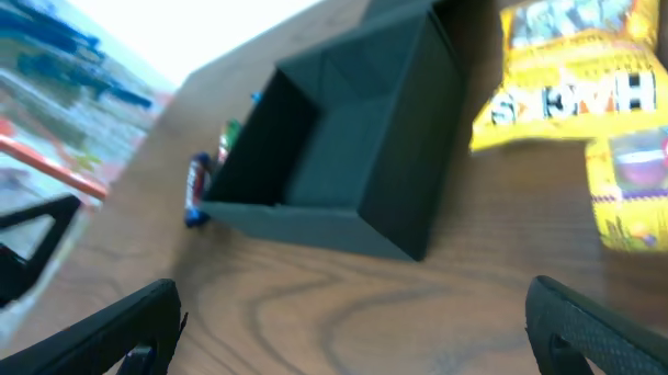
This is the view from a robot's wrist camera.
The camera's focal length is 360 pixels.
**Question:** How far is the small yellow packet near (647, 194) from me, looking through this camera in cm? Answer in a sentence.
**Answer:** The depth is 14.5 cm.

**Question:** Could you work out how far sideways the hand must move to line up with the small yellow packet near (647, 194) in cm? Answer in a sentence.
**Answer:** It comes to 12.3 cm to the right.

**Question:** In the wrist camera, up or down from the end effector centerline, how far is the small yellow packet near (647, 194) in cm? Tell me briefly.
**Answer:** About 0.4 cm up.

